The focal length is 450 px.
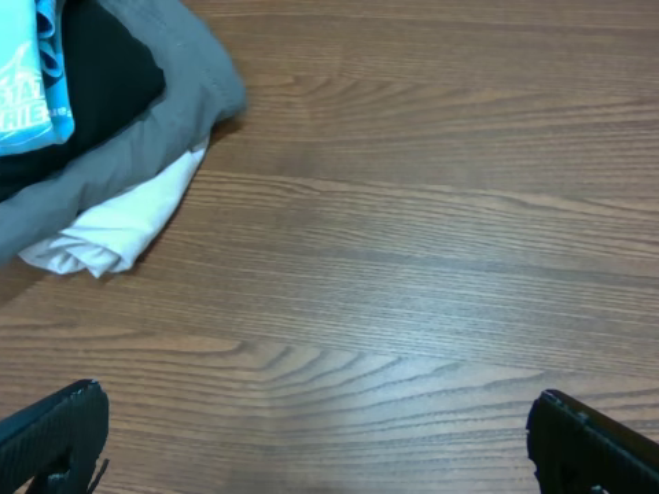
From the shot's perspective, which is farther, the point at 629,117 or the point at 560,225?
the point at 629,117

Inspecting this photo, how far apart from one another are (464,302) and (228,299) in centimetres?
20.6

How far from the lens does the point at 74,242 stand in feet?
1.195

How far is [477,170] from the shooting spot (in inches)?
17.05

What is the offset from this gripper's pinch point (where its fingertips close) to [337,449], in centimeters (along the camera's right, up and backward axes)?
(0.8, -12.5, -25.4)

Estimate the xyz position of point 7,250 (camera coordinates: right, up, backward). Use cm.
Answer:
(-24.6, -0.3, -33.3)

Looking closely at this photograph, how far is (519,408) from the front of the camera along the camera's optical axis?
0.358 m

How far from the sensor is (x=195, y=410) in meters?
0.360

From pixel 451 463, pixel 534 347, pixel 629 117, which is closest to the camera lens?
pixel 451 463

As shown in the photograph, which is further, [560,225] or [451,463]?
[560,225]

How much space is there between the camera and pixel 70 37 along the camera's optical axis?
0.342m

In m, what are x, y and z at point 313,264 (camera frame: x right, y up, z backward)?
(-0.014, -0.015, -0.402)

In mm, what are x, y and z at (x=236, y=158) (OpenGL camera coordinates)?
(-92, 88, -441)

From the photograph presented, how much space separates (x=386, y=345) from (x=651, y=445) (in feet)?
1.024

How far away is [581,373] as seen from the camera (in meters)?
0.367

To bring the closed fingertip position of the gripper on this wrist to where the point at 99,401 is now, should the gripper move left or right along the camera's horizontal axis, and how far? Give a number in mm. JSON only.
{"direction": "left", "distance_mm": 46}

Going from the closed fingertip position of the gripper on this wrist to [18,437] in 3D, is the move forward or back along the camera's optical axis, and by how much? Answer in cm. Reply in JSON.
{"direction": "back", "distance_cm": 2.8}

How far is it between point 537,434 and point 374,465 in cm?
28.3

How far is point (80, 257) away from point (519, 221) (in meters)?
0.388

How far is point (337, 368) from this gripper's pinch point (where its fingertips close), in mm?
283

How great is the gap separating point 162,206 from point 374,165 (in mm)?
201

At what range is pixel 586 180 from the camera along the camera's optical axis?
0.428 m

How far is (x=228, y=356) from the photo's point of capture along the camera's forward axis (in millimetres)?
375

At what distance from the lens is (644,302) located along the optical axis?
1.268 ft

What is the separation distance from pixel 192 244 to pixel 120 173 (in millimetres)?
87

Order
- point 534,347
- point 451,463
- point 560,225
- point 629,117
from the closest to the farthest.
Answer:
point 451,463 < point 534,347 < point 560,225 < point 629,117
